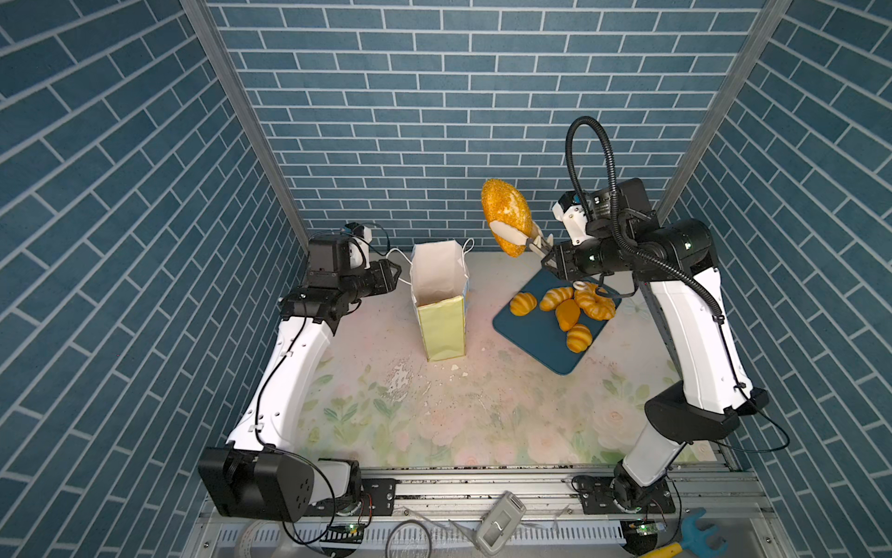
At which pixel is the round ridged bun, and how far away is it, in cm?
(522, 304), 104.7 cm
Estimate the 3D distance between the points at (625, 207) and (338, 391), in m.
0.815
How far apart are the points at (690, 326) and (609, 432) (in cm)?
54.1
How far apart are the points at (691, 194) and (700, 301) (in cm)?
76.8
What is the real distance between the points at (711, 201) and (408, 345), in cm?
92.9
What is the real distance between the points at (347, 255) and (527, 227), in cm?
37.2
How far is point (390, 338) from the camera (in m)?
1.023
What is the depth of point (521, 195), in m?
0.744
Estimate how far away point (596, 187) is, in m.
1.077
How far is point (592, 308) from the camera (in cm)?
102.1
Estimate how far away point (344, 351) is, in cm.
99.4
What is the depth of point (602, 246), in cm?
51.4
